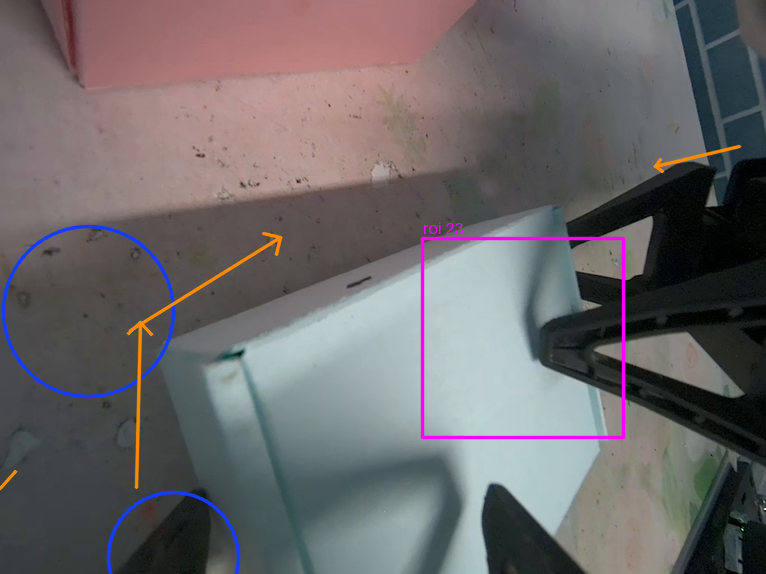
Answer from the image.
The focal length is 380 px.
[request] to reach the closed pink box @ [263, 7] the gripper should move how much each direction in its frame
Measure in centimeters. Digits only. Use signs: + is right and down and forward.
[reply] -2.1, -10.6, 6.7
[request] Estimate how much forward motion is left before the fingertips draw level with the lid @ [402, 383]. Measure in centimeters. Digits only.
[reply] 1.3
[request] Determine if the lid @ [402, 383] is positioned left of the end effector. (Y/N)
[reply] N.
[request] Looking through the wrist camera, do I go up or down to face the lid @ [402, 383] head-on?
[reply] up
